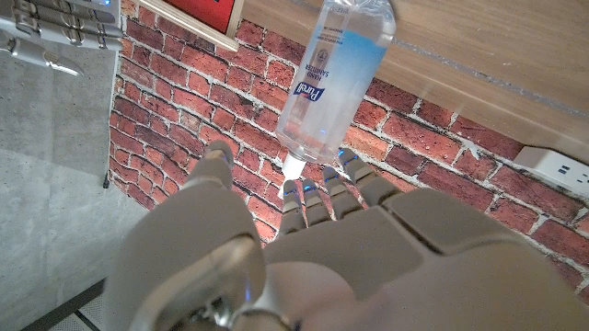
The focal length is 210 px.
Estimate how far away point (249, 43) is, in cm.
63.8
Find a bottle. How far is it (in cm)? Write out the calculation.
Position in the image: (331, 74)
Edge pixels: (296, 73), (362, 99)
Apparent size = sqrt((362 - 296)**2 + (99 - 73)**2) = 71 px
True size ~ 9.1 cm
Depth = focal length * true size / apparent size = 210 * 9.1 / 71 = 26.9 cm
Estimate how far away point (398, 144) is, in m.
0.564
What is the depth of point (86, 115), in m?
0.811
